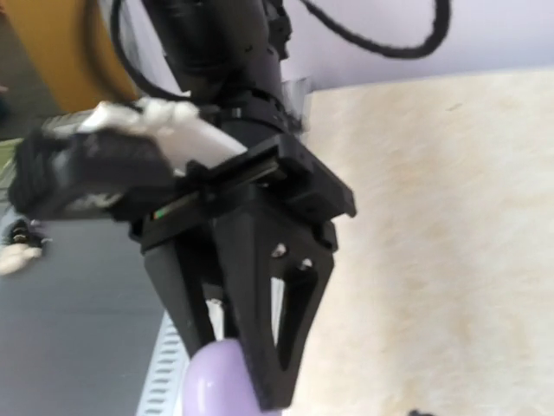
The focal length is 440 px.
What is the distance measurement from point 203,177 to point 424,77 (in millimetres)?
644

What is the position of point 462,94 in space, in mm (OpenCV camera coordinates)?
(290, -174, 632)

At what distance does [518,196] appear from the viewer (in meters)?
0.475

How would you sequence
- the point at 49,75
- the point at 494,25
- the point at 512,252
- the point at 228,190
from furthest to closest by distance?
the point at 49,75 → the point at 494,25 → the point at 512,252 → the point at 228,190

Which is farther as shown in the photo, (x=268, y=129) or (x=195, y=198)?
(x=268, y=129)

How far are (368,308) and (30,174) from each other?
36.6cm

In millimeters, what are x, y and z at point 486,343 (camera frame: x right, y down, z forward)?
(196, 124, 373)

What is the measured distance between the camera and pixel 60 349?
48.0 cm

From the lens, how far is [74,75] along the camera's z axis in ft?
4.850

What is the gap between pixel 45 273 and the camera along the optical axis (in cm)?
57.6

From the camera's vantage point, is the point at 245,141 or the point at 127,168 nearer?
the point at 127,168

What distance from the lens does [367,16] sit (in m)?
0.668

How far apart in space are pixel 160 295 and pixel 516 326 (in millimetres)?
341

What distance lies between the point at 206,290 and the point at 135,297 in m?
0.340

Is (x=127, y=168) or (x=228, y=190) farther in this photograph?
(x=228, y=190)

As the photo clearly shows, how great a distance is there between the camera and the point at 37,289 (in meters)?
0.558

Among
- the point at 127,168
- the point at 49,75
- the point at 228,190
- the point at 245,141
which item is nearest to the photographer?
the point at 127,168

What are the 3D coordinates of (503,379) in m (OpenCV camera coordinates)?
(0.202, 0.150, 0.347)

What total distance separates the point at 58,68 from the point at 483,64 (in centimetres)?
139.7

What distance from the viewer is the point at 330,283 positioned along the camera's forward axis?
46.2 cm

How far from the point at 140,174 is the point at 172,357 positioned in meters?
0.343

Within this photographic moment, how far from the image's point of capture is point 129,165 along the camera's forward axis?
0.143m

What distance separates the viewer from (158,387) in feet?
1.378
